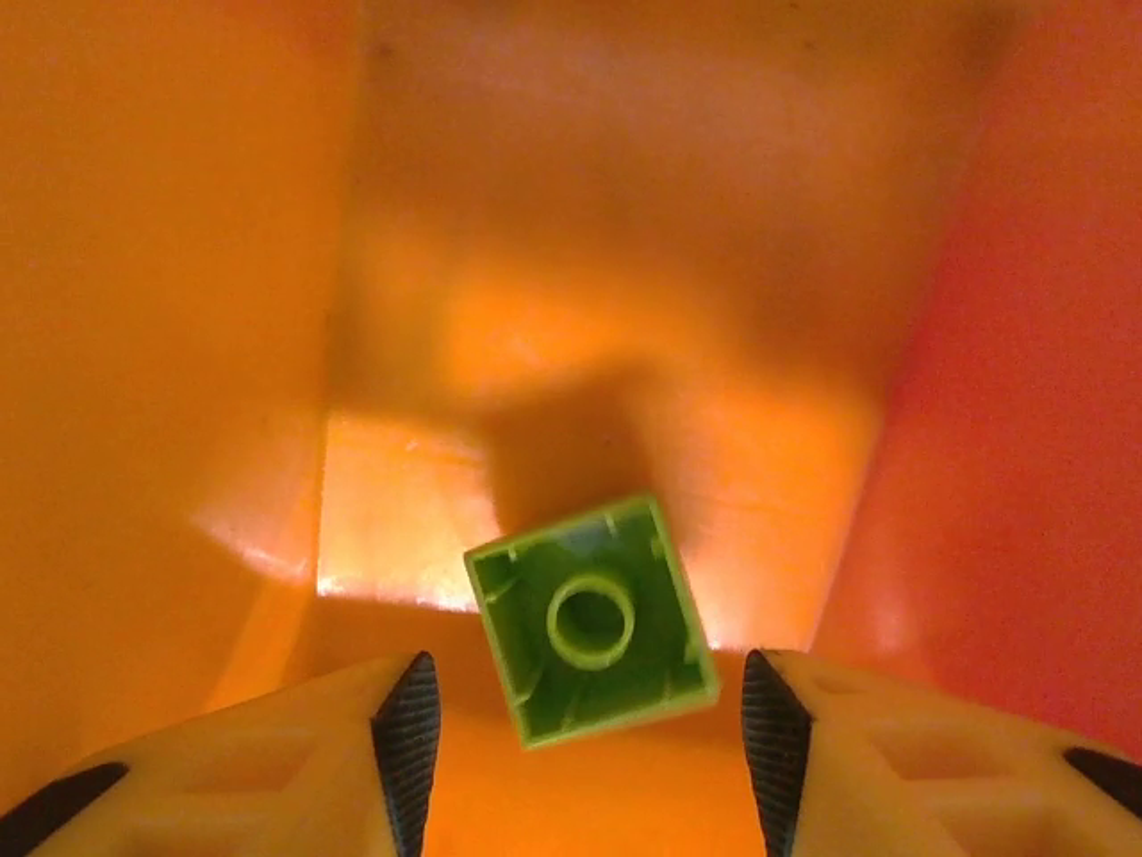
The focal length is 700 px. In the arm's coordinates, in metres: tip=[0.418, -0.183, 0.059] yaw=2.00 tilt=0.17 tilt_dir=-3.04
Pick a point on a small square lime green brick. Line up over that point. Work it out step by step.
Small square lime green brick: pixel (593, 620)
Going straight down, the gripper lands at: (582, 604)
Offset right in the image ~ 0.002 m
Offset up in the image ~ -0.005 m
Image right, in the arm's axes = (cos(yaw), sin(yaw)) = (cos(2.00), sin(2.00)) = (-0.416, 0.909)
Image up, in the arm's axes = (-sin(yaw), cos(yaw)) = (-0.909, -0.416)
Move = offset right * image right + offset up * image up = 0.002 * (-0.416, 0.909) + (-0.005) * (-0.909, -0.416) = (0.004, 0.004) m
New position = tip + move = (0.418, -0.183) + (0.004, 0.004) = (0.422, -0.179) m
Length of the move = sqrt(0.004**2 + 0.004**2) = 0.006 m
Lined up before moving (within 0.02 m)? 0.006 < 0.02, so yes
